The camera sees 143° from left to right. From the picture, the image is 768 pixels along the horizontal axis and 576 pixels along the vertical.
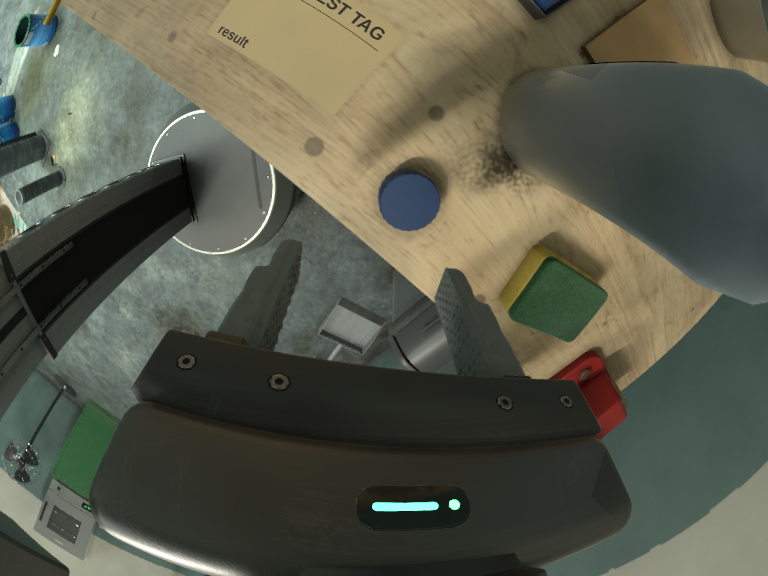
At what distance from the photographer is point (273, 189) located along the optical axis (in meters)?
0.824

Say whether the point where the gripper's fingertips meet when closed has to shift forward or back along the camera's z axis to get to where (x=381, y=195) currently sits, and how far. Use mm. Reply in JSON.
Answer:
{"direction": "forward", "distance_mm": 45}

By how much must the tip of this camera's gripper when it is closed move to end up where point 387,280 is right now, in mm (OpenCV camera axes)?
(21, -24, 1155)

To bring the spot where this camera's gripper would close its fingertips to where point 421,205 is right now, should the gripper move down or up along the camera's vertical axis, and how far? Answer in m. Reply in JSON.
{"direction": "up", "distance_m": 0.047}

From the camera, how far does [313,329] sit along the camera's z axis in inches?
56.42

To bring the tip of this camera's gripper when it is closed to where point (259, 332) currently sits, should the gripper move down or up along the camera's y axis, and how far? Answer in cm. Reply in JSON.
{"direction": "down", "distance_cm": 2.1}

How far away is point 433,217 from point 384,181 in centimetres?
4.2

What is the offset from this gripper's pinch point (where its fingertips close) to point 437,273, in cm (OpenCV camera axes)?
(5.1, -0.4, 10.1)

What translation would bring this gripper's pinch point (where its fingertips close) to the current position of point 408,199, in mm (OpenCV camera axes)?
(22, -51, 47)

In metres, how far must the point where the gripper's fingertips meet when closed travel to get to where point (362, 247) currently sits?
1.080

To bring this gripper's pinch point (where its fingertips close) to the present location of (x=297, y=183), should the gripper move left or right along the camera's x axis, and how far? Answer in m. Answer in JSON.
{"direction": "left", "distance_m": 0.057}

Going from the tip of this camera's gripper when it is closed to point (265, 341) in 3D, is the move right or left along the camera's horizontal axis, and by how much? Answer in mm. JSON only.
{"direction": "left", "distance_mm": 30}

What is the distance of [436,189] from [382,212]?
4.0cm

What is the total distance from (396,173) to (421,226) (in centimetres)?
4.1

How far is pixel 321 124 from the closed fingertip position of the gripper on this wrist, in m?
0.114

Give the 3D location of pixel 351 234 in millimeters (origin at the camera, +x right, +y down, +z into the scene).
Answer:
(-127, -209, 1186)

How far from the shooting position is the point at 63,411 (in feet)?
5.816

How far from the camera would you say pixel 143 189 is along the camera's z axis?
57.5cm

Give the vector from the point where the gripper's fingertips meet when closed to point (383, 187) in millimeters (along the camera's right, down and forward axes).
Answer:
(6, -58, 43)

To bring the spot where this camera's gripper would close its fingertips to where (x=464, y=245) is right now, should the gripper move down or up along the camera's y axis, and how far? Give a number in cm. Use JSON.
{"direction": "up", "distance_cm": 2.6}
